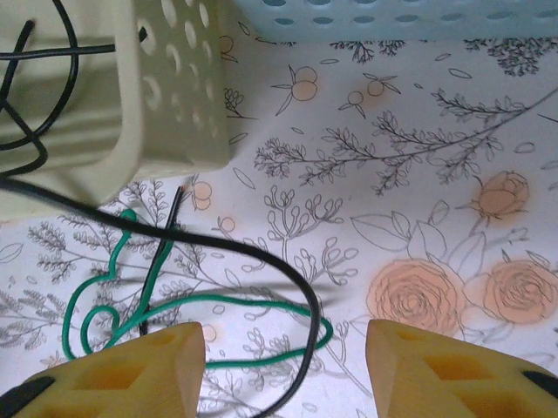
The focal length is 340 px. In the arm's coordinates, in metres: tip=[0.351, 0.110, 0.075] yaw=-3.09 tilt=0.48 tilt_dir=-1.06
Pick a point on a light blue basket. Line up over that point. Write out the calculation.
Light blue basket: pixel (280, 19)
Where the gripper would land: (314, 287)
Offset right in the picture: about -0.008 m
Offset up in the picture: about 0.106 m
Picture right, in the arm's axes = (cos(yaw), sin(yaw)) = (cos(-3.09), sin(-3.09)) = (-0.999, -0.052)
Picture up, in the arm's axes = (-sin(yaw), cos(yaw)) = (0.052, -0.999)
Move = offset right * picture right + offset up * picture up = -0.008 * (-0.999, -0.052) + 0.106 * (0.052, -0.999) = (0.014, -0.105) m
Goal = tip + move = (0.351, 0.110) + (0.014, -0.105) = (0.365, 0.005) m
Distance to move = sqrt(0.014^2 + (-0.105)^2) = 0.106 m
Lined up already (within 0.02 m)? 0.106 >= 0.02, so no
